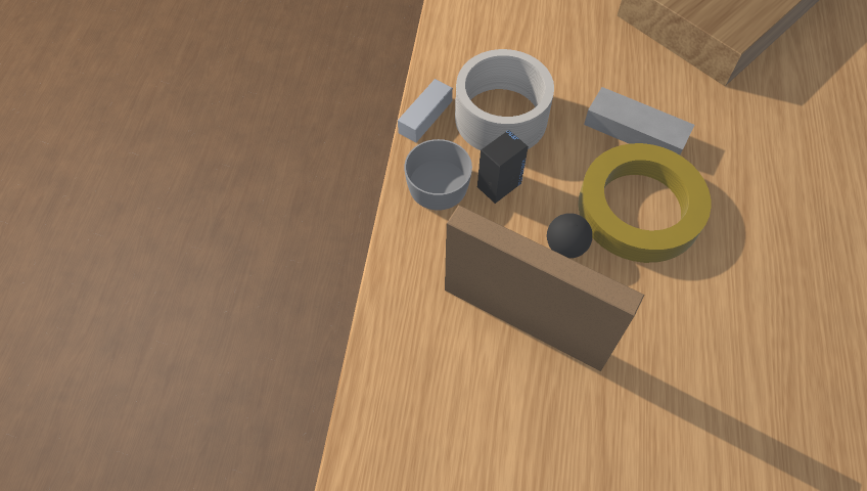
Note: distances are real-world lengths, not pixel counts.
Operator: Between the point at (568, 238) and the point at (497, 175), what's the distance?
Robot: 3 in
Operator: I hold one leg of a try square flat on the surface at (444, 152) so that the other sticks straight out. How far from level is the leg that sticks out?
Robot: 7°
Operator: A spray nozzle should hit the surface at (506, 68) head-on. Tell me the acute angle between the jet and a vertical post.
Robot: 90°
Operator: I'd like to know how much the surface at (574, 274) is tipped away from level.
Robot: 0°
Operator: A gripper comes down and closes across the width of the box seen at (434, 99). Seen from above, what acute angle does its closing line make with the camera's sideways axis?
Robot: 35°
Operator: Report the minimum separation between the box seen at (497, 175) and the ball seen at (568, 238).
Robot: 2 in
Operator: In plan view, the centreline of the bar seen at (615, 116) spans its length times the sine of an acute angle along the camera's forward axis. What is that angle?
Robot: 30°
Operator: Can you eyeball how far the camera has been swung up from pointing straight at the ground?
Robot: 29°
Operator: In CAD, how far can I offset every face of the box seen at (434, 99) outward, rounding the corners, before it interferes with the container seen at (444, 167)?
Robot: 1 in
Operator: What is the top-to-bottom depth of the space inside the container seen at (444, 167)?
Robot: 1 in
